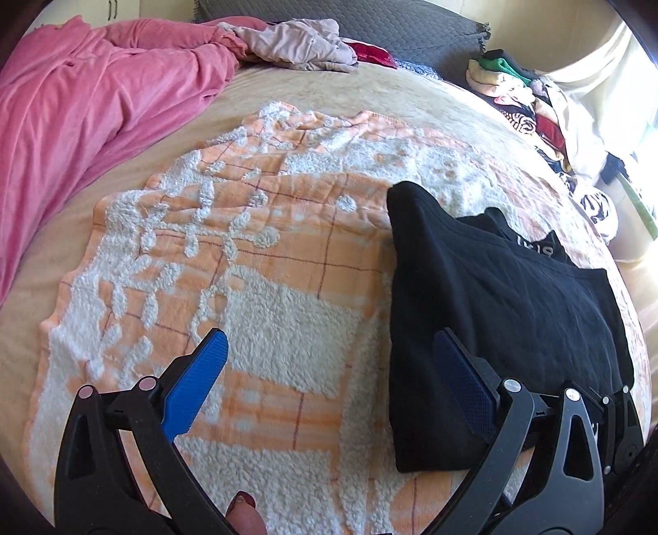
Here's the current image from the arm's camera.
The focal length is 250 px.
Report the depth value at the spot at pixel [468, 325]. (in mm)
148

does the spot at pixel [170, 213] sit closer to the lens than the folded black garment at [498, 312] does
No

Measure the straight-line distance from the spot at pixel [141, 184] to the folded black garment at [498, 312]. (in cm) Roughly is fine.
40

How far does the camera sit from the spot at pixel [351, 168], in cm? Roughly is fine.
28

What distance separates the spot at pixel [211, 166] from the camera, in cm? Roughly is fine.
25

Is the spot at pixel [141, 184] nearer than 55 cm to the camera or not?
Yes

